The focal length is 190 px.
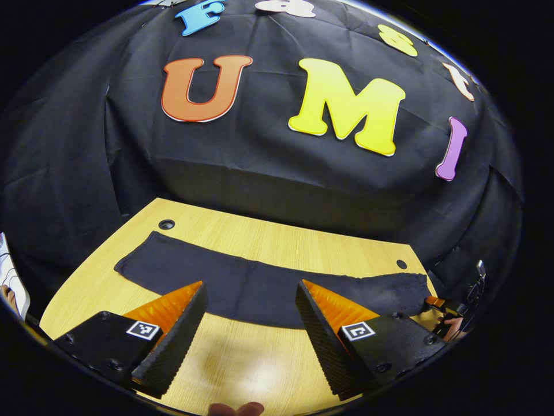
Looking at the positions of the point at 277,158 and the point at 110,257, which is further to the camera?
the point at 277,158

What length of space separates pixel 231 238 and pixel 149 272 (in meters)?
0.257

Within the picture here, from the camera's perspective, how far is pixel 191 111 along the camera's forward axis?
0.463 m

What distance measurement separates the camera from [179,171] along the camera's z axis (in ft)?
1.816

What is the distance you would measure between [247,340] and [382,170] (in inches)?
24.85

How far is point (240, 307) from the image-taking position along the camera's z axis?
1.034 ft

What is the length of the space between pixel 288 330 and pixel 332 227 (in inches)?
17.70

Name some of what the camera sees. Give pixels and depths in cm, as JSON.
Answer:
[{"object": "pale wooden table", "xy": [258, 234], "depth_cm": 56.0}]

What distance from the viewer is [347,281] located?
434 mm

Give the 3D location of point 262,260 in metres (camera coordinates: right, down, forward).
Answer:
(-0.035, 0.156, 0.467)

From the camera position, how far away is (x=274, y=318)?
0.311 meters

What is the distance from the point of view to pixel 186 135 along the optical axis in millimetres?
498

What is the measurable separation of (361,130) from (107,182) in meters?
0.943

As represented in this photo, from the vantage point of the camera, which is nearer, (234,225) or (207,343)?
(207,343)

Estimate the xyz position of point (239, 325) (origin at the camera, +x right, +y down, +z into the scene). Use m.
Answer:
(-0.065, 0.253, 0.279)

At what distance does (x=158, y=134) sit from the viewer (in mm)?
486

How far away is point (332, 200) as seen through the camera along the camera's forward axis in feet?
1.941

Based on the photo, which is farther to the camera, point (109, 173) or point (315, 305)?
point (109, 173)
